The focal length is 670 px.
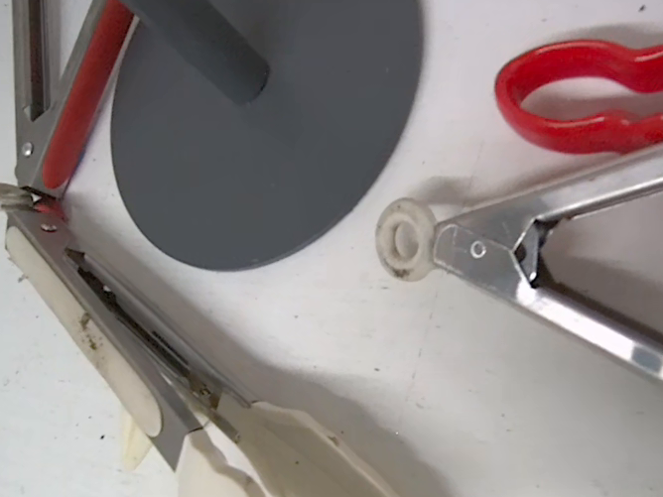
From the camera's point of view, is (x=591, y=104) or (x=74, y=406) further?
(x=74, y=406)

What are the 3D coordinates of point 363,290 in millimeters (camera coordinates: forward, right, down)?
(229, 12, 15)

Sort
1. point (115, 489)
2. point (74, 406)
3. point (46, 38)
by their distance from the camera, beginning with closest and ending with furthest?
point (115, 489)
point (74, 406)
point (46, 38)

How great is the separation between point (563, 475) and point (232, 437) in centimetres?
10.1

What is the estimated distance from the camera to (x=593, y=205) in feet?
0.584

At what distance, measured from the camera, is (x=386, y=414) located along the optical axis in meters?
0.212

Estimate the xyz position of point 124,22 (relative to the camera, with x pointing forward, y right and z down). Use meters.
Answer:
(0.312, -0.088, -0.087)

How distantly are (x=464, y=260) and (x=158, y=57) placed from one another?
0.558ft

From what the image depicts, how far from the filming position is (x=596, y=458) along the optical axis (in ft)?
0.586

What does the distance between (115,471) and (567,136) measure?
0.651 feet

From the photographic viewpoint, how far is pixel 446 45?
24.1 centimetres

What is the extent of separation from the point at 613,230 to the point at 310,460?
110mm

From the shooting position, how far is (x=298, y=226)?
24.6cm

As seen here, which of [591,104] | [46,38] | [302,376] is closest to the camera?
[591,104]

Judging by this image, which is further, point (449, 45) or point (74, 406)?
point (74, 406)

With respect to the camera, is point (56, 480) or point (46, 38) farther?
point (46, 38)

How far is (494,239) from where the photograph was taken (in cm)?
19.3

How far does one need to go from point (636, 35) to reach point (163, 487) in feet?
0.702

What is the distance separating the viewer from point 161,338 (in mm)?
240

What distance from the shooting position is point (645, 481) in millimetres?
171

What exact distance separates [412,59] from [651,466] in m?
0.146

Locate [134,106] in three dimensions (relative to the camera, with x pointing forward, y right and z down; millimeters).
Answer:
(302, -82, -53)

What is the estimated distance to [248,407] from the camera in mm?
218
